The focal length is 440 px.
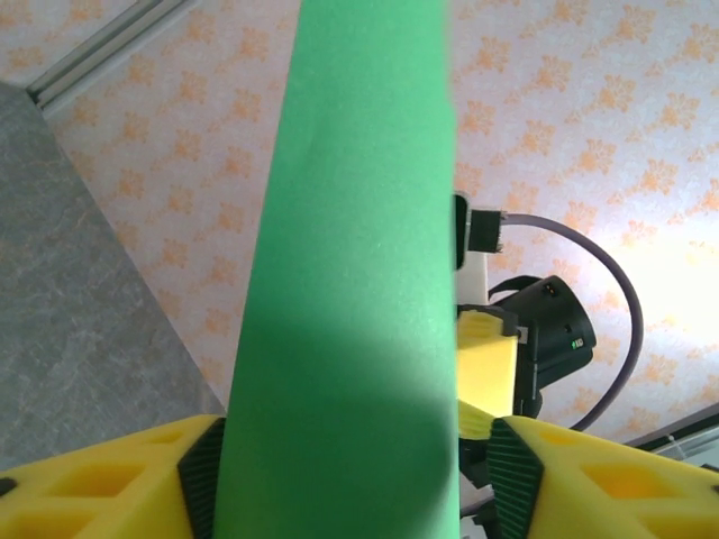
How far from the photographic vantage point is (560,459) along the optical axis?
7.0cm

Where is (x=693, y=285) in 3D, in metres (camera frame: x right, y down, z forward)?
(0.540, 0.024, 0.696)

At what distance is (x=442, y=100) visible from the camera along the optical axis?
10.1 centimetres

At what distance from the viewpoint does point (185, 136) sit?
74.5cm

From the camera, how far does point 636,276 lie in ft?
2.300

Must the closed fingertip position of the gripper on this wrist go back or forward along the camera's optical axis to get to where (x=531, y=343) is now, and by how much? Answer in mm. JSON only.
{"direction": "forward", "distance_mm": 137}

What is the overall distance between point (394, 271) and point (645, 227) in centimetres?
75.1

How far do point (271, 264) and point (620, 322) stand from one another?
2.593ft

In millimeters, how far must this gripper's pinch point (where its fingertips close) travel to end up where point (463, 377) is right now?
78

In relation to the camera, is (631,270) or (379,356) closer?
(379,356)

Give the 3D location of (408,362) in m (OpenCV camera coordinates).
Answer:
(0.010, 0.018, 0.085)

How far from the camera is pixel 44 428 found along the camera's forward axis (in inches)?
17.67

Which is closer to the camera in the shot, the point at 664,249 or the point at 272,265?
the point at 272,265

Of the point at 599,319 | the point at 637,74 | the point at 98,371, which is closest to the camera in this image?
the point at 98,371

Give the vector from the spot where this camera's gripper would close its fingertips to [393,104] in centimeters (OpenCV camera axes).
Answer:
(0.7, -7.1, 0.3)

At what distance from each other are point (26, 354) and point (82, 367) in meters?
0.067

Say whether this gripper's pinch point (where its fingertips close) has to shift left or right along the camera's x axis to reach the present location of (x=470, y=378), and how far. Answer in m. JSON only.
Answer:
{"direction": "right", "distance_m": 0.042}

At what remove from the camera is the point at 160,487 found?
0.207 ft

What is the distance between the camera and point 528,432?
0.079 metres

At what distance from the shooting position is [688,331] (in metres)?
0.709

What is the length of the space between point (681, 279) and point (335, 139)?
0.800m

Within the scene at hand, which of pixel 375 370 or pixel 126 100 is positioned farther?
pixel 126 100

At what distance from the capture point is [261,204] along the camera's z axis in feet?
2.455

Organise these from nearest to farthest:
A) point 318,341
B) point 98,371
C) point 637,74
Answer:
1. point 318,341
2. point 98,371
3. point 637,74

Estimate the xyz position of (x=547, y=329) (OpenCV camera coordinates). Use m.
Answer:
(0.127, 0.039, 0.289)

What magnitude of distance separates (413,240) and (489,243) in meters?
0.165

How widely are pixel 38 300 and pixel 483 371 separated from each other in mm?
551
